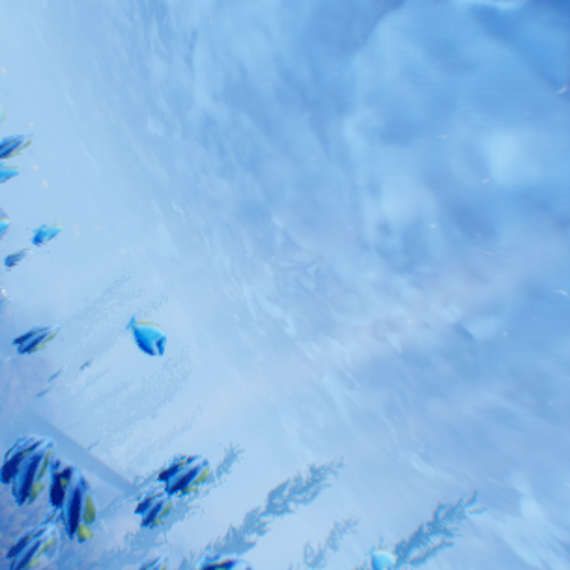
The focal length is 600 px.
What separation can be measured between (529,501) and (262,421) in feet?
111

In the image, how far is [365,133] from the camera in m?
16.3

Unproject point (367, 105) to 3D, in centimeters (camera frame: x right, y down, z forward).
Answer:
(199, -465, 1555)

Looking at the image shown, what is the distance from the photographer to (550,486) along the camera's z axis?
1951cm

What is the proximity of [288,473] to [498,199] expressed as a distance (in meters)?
46.7

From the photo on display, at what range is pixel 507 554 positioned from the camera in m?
25.1

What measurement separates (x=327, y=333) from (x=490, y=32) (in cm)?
1751

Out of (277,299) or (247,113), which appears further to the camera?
(277,299)

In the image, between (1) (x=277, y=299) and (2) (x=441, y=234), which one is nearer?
(2) (x=441, y=234)

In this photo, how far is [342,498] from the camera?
1705 inches

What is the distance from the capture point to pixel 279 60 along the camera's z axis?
17.6 m

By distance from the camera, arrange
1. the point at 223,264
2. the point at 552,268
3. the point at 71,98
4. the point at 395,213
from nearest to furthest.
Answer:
the point at 552,268
the point at 395,213
the point at 223,264
the point at 71,98

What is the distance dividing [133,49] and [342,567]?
166ft

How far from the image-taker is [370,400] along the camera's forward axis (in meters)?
27.8

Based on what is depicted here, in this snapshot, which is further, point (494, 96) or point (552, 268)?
point (552, 268)

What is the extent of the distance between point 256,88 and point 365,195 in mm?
5281

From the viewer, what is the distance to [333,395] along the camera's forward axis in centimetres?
3194

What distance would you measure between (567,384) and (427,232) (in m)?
4.77

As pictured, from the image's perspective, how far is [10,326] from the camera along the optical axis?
65.7 feet

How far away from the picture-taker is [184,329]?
6283cm

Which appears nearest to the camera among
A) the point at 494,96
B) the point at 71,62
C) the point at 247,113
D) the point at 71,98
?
the point at 494,96

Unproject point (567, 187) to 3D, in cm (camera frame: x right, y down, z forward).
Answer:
(516, -191, 1230)

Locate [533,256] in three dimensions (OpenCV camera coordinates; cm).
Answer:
(521, -70, 1418)
